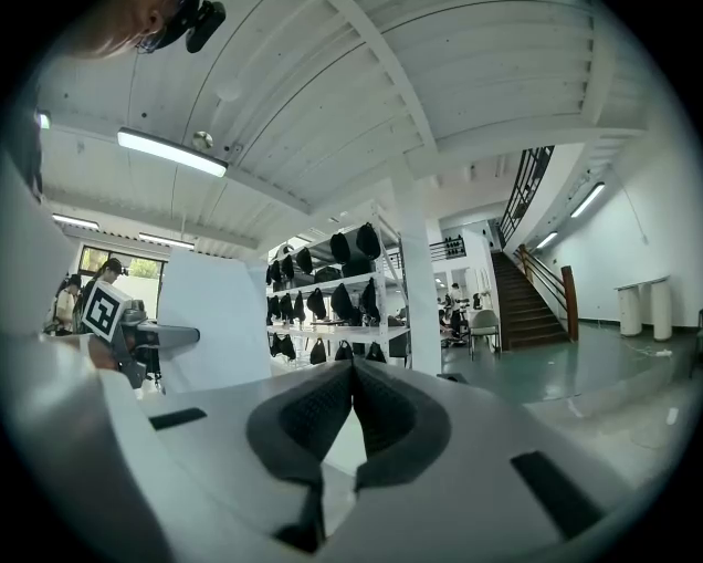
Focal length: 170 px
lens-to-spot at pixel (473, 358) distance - 2.2 meters.
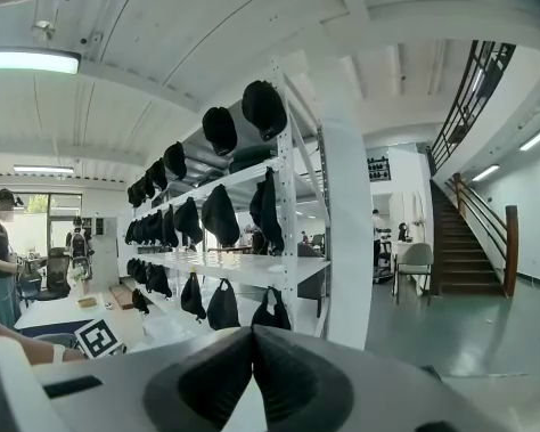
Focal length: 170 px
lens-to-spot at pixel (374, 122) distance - 5.0 meters.
